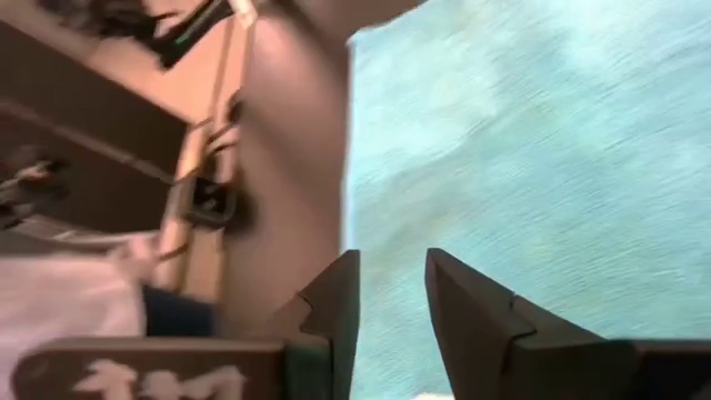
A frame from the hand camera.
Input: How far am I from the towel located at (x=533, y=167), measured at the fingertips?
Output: Approx. 4.7 in
